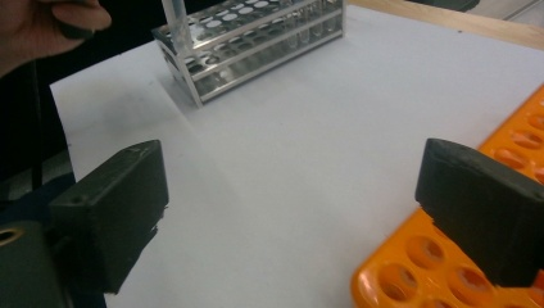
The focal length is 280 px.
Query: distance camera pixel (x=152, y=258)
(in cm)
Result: Maybe 22.1 centimeters.
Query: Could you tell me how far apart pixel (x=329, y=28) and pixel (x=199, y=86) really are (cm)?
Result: 20.6 centimeters
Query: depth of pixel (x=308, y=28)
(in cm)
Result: About 38.1 centimeters.
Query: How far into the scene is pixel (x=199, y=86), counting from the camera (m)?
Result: Roughly 0.341 meters.
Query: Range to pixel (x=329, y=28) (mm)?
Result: Roughly 401 millimeters from the viewpoint.
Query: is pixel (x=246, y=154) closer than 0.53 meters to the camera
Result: Yes
